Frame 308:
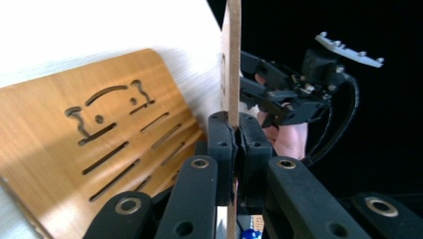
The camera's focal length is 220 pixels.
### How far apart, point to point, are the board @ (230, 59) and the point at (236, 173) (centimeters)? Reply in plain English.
About 4.7 cm, straight-line.

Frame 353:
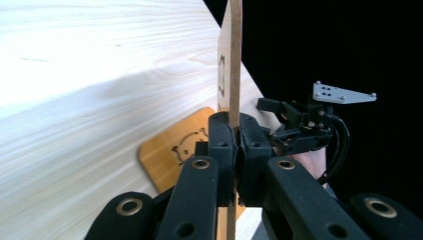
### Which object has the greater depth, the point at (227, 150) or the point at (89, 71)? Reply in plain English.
The point at (89, 71).

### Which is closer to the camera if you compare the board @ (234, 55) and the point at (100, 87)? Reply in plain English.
Going with the board @ (234, 55).

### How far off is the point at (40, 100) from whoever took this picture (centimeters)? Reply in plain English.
Maybe 18.9 cm.

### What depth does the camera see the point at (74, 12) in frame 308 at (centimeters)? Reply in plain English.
Approximately 15.5 cm.

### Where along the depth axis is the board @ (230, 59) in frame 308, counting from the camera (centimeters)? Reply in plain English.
9.0 cm or so.

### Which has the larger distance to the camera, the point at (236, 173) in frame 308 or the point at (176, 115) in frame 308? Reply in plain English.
The point at (176, 115) in frame 308 is more distant.

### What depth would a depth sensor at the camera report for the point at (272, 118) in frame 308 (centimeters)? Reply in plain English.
The camera is 24.0 cm from the point at (272, 118) in frame 308.

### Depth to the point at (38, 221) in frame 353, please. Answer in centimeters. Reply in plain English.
15.8 cm.

